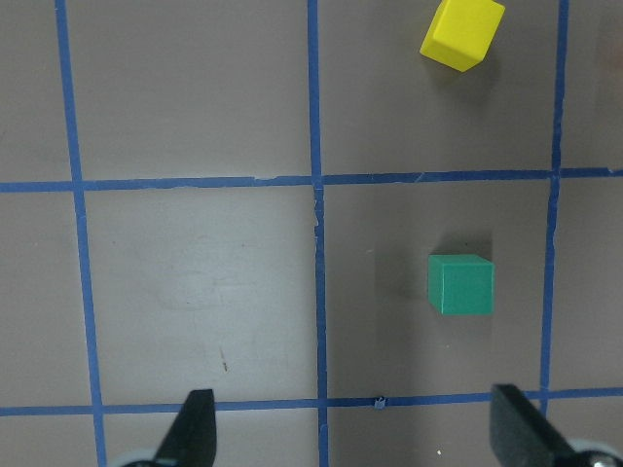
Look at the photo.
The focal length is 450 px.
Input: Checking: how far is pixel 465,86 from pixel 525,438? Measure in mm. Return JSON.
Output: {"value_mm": 391}
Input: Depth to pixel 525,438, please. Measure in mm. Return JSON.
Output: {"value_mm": 121}
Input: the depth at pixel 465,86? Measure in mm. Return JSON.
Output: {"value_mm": 444}
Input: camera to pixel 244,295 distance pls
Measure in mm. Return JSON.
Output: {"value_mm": 469}
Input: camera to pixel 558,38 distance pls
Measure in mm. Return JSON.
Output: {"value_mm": 439}
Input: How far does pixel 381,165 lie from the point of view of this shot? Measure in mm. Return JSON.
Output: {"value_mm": 453}
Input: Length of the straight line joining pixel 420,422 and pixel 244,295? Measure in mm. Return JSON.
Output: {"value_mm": 237}
